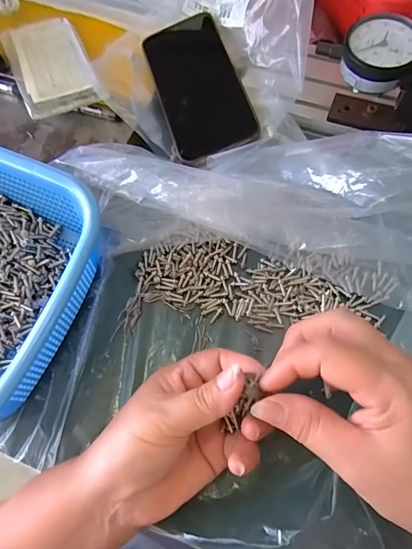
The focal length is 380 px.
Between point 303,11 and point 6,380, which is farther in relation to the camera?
point 303,11

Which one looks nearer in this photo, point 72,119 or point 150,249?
point 150,249

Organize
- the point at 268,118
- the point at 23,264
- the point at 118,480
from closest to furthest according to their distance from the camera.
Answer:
the point at 118,480 → the point at 23,264 → the point at 268,118

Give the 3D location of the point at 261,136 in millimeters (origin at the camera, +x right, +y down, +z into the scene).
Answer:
(49, -122, 347)

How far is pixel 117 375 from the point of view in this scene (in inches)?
11.68

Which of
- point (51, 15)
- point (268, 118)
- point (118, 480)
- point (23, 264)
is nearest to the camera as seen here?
point (118, 480)

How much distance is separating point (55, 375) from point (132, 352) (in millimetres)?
63

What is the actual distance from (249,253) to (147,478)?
0.637 feet

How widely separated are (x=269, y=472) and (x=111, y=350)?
147mm

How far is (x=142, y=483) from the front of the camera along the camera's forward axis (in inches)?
8.66

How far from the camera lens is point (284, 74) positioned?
35.8cm

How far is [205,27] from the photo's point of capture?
0.393 metres

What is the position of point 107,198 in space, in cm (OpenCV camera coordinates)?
(-8.0, -6.1, 31.1)

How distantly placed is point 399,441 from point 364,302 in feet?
0.471

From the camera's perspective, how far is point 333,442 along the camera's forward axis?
0.198 metres

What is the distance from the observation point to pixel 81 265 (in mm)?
261

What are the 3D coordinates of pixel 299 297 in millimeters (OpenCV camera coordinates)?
(76, 19, 314)

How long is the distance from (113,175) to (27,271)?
0.109 m

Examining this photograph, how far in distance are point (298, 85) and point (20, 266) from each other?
288mm

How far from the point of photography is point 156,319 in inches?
12.36

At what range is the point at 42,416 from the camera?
0.285 metres

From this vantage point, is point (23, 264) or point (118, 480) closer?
point (118, 480)

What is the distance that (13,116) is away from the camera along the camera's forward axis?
383 mm
